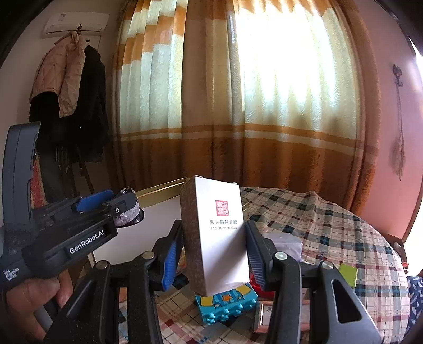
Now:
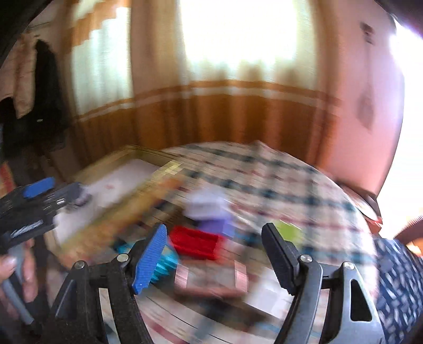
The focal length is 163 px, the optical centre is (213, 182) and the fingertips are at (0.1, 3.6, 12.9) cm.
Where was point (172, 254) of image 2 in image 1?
[250, 293]
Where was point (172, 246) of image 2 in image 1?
[250, 285]
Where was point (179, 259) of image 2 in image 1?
[257, 299]
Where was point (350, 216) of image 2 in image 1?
[390, 259]
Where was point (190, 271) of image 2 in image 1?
[268, 310]
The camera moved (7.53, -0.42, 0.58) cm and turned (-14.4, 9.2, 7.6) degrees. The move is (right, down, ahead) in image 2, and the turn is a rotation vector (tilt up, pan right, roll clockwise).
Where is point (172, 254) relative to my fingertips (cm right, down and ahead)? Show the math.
Match in image 1: (250, 293)
Lens distortion: too large to triangulate
Depth by eye ≈ 16.6 cm
Right of the camera ≈ -4.6 cm
Down from the camera ≈ 8.0 cm
From the fingertips = (right, down, depth) - fingertips = (-4.6, 8.0, 16.6) - (0.1, 3.6, 12.9) = (-4.7, 4.4, 3.7) cm
Would the fingertips close on that exact spot? no
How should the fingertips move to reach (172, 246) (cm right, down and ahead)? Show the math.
Match in image 1: (250, 285)
Lens distortion: too large to triangulate
Depth by eye ≈ 17.9 cm
Right of the camera ≈ -4.8 cm
Down from the camera ≈ 7.6 cm
From the fingertips = (right, down, depth) - fingertips = (-4.8, 7.6, 17.9) - (0.1, 3.6, 12.9) = (-4.9, 4.0, 5.0) cm
Would the fingertips close on that exact spot? no
